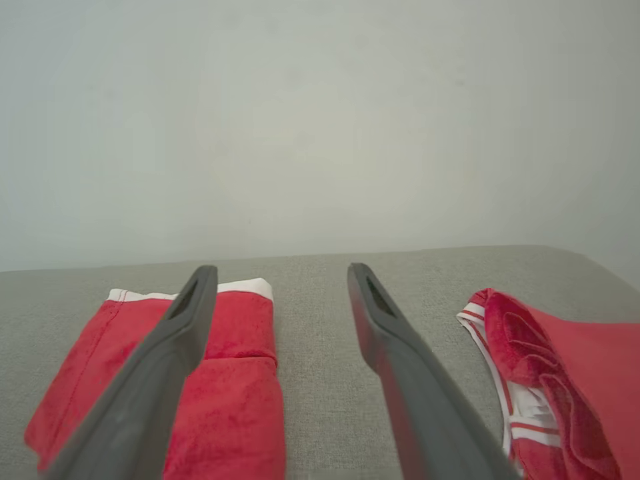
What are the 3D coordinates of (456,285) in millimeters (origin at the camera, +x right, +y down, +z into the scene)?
(153, 52, 376)

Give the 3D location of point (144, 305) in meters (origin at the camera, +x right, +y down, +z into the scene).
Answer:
(-0.153, 0.057, 0.269)

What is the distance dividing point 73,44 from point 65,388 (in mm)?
561

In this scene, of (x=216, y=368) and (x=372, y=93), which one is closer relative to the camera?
(x=216, y=368)

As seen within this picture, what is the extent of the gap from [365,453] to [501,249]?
1.230 feet

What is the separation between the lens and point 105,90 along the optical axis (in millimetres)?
532

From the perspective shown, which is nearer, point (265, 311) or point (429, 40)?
point (265, 311)

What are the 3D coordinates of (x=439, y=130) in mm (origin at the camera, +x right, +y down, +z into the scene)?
(194, -179, 565)

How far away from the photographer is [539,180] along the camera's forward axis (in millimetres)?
598

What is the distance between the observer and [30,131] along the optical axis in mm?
555

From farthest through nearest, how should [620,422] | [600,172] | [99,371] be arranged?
[600,172] > [99,371] > [620,422]

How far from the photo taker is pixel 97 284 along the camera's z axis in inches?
16.50

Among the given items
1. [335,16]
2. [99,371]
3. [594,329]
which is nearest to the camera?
[99,371]

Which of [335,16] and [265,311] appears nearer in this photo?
[265,311]

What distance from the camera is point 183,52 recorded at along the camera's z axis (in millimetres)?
514

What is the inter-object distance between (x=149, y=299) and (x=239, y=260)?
0.201 metres

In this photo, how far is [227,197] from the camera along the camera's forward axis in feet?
1.993

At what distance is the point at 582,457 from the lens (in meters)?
0.175

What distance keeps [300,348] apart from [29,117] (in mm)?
647

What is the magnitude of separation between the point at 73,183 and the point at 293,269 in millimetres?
492

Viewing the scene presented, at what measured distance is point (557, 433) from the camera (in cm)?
19.8

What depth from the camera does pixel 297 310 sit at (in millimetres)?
340

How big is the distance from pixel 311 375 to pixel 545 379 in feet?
0.534
